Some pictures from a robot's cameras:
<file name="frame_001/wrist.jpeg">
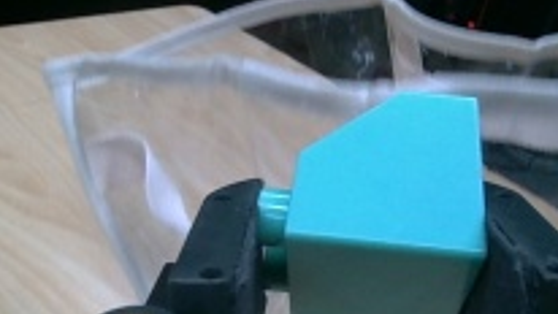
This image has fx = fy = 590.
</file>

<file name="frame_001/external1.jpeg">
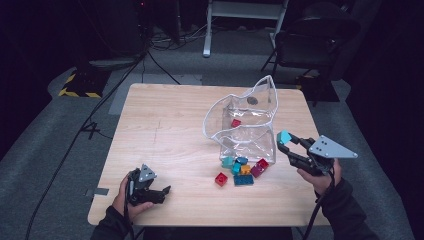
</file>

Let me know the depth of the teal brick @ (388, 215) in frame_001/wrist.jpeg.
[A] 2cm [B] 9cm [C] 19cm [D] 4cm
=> B
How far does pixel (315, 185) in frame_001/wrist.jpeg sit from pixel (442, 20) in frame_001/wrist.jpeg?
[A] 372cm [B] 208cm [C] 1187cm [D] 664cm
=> B
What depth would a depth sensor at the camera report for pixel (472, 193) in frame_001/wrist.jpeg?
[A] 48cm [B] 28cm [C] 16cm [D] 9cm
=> D
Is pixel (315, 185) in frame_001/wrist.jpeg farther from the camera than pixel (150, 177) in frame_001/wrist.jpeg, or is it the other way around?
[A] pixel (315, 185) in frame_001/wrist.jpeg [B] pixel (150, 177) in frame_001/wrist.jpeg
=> B
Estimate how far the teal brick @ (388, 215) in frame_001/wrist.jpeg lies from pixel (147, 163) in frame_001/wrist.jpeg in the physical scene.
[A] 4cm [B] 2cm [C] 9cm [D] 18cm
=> D
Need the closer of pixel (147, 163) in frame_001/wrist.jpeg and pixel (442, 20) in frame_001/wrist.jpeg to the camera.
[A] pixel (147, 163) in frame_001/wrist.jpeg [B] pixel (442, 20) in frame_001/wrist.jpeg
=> A
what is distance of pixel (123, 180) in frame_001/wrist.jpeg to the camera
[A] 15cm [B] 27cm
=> B
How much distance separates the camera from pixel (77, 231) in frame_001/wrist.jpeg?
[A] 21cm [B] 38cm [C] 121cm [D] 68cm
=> B
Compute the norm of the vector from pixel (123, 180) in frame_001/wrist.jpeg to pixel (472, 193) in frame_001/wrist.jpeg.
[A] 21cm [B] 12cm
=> A
